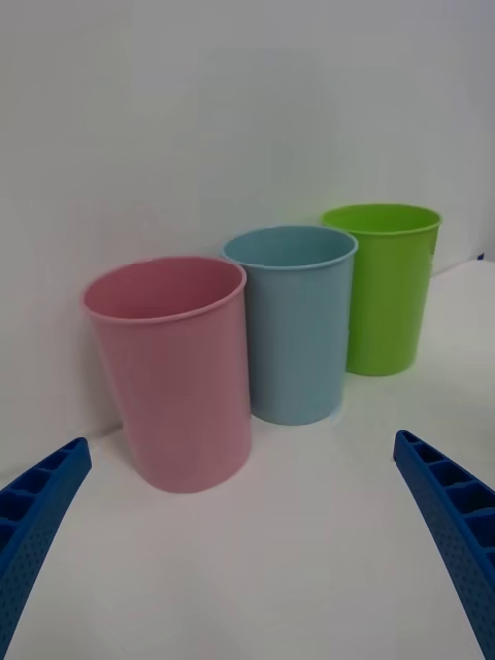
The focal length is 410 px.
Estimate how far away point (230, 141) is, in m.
0.495
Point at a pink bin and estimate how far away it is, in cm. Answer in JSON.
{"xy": [174, 354], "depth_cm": 36.6}
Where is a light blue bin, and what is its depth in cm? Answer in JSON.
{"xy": [298, 296], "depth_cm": 44.2}
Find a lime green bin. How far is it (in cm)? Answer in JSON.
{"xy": [392, 266], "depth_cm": 52.7}
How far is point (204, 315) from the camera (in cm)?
35.7
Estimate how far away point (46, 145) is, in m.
0.388
